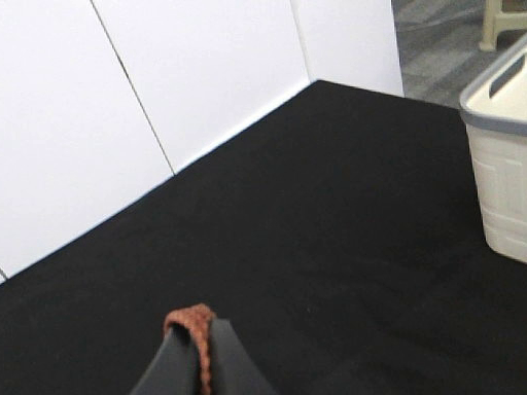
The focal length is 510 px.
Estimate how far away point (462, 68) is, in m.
2.258
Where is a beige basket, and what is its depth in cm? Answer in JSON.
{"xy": [500, 154], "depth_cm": 55.2}
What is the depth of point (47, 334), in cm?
83.5
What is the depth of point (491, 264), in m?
0.629
